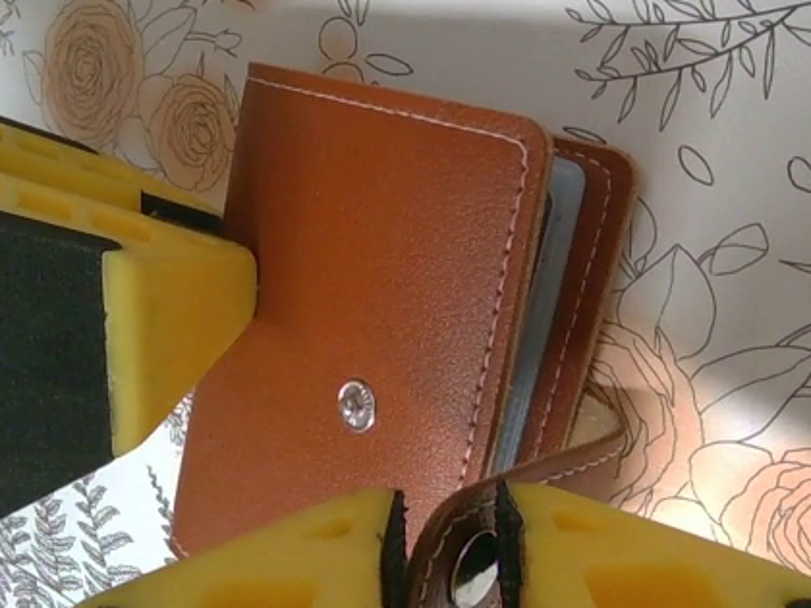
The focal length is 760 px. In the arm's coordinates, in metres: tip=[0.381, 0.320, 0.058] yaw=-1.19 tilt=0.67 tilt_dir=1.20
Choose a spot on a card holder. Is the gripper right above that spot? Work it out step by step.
Card holder: pixel (381, 263)
Where the gripper would land: (454, 518)
Gap right in the image ≈ -0.023 m
Gap up in the image ≈ 0.031 m
Image right, in the arm's axes = (cos(yaw), sin(yaw)) = (cos(-1.19), sin(-1.19)) = (0.372, -0.928)
Image up, in the arm's axes = (-sin(yaw), cos(yaw)) = (0.928, 0.372)
Move = gap right × image right + gap up × image up = -0.023 × (0.372, -0.928) + 0.031 × (0.928, 0.372) = (0.020, 0.033) m
New position = tip + move = (0.381, 0.320) + (0.020, 0.033) = (0.401, 0.353) m
Length of the move = √(0.020² + 0.033²) = 0.039 m
Lined up (within 0.02 m)? 0.039 ≥ 0.02, so no
